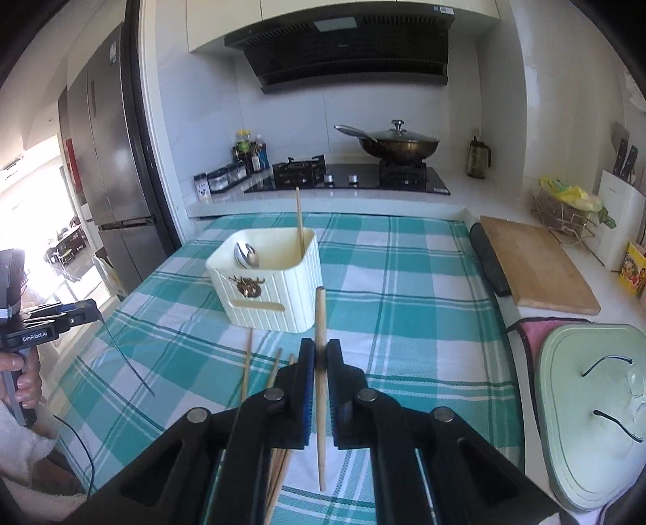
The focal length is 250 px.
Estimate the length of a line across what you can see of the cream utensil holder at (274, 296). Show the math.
Physical span ≈ 17.7 cm
Edges: (262, 228), (265, 329)
Span in the image = √((265 − 262)² + (329 − 228)²) = 101 px
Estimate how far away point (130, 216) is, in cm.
95.2
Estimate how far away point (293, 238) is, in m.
0.426
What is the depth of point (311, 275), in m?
0.375
